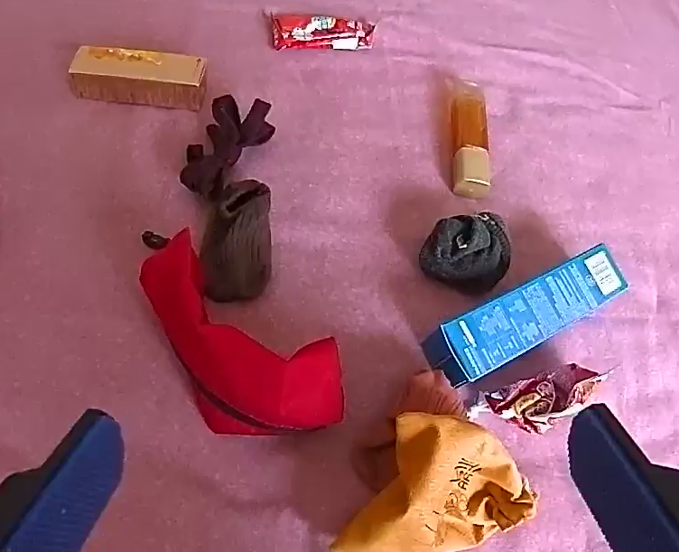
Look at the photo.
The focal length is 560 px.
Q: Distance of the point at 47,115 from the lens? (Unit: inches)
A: 17.4in or so.
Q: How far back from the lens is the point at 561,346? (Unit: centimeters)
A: 43.5cm from the camera.
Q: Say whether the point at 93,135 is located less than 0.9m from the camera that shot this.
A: Yep
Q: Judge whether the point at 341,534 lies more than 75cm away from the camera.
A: Nope
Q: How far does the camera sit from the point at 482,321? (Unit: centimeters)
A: Somewhere near 38.2cm.
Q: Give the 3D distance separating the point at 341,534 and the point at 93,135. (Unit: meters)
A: Around 0.378m, point to point.
